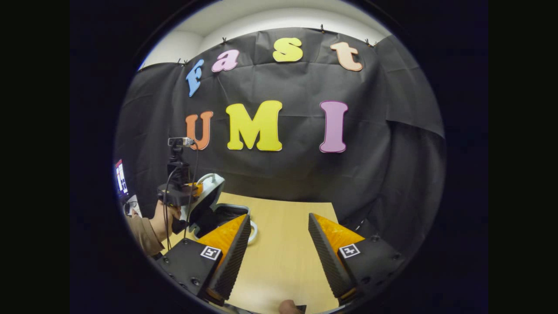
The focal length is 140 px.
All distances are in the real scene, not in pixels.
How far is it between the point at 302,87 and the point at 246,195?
848 mm

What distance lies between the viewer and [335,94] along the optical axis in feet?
2.128

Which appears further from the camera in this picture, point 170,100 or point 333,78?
point 170,100

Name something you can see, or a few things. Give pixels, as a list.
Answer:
- sleeve (141, 235)
- lit screen (120, 176)

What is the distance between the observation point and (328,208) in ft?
2.739

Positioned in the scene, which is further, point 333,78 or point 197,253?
point 333,78

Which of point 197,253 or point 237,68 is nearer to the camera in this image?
point 197,253

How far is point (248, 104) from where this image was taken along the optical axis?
2.483 ft

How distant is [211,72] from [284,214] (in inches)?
47.34

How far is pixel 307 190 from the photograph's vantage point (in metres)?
0.870

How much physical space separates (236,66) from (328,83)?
0.599 meters

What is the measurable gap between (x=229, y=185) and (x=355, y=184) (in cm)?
84.1

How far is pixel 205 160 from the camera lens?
3.060ft

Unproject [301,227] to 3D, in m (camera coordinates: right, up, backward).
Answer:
(0.130, -0.342, -0.689)

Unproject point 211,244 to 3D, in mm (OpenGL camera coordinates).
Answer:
(-49, -62, -85)

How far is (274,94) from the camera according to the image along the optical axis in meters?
0.708

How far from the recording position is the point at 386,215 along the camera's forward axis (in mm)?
768

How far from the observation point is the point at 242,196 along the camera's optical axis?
957 millimetres
